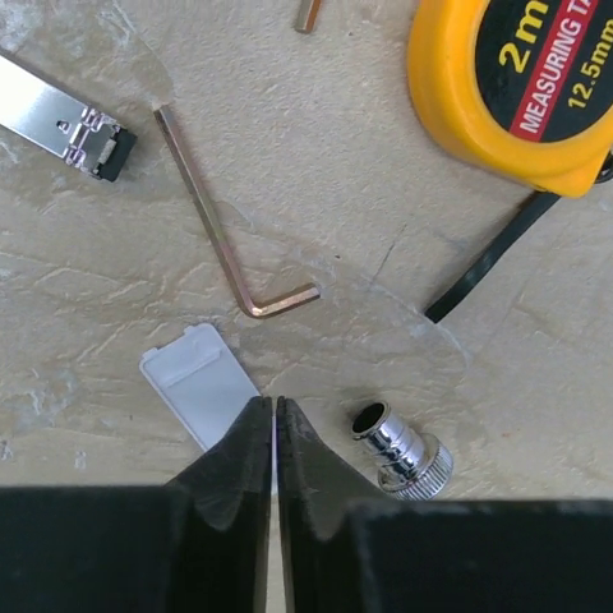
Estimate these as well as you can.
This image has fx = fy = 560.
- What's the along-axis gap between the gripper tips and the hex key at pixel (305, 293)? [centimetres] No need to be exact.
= 3
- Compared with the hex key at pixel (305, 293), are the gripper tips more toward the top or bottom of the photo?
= bottom
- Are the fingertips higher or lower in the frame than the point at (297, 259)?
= lower
